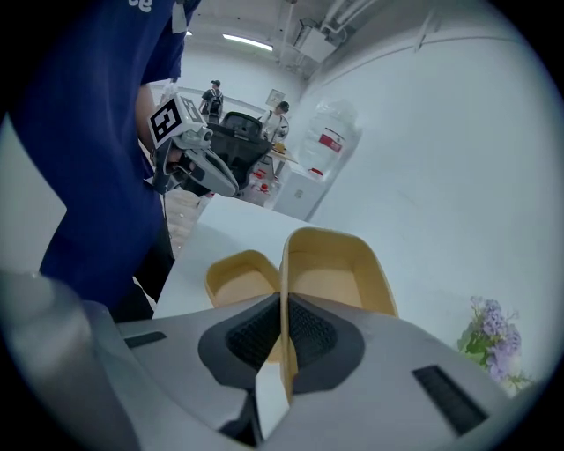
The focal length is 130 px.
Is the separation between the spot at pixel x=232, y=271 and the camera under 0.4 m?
yes
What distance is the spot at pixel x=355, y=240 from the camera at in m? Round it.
0.15 m
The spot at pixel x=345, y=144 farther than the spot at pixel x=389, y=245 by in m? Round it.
0.32 m
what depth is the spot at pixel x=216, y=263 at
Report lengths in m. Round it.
0.20 m
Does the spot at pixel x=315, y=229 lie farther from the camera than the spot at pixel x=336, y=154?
no
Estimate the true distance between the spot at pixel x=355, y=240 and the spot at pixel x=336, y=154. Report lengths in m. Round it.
0.86 m
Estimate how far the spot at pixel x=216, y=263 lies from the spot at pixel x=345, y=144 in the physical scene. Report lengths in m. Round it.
0.97 m
